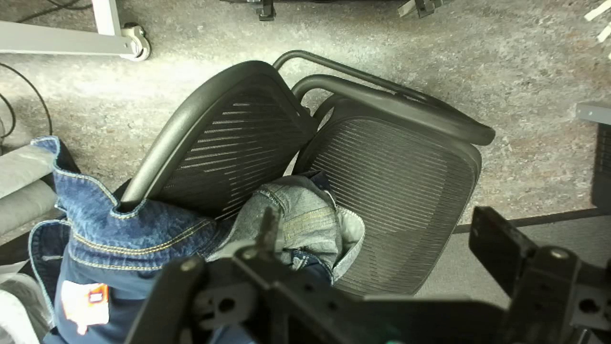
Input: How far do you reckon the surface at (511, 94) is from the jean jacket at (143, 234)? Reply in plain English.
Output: roughly 125.7cm
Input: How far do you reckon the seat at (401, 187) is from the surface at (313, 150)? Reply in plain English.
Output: roughly 23.5cm
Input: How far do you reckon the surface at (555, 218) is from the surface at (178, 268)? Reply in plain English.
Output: roughly 158.1cm
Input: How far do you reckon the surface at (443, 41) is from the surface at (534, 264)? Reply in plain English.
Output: roughly 118.9cm
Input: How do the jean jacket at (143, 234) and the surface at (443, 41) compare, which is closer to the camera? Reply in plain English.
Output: Going with the jean jacket at (143, 234).
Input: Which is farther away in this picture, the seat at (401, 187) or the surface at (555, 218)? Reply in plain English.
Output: I'd go with the surface at (555, 218).
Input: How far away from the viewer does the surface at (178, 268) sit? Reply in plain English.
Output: Somewhere near 10.4cm.
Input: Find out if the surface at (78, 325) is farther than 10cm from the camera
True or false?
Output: true
